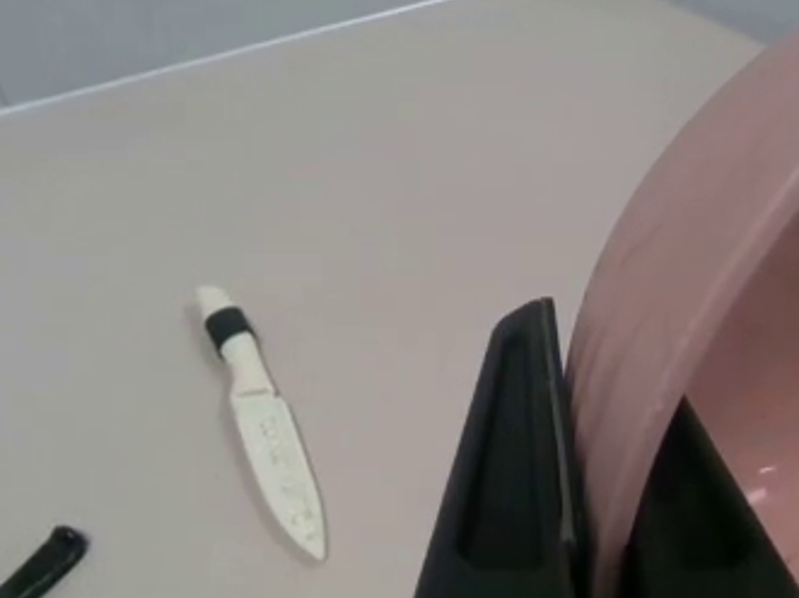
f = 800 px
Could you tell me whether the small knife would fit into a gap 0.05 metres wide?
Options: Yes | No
Yes
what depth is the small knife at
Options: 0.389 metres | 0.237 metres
0.389 metres
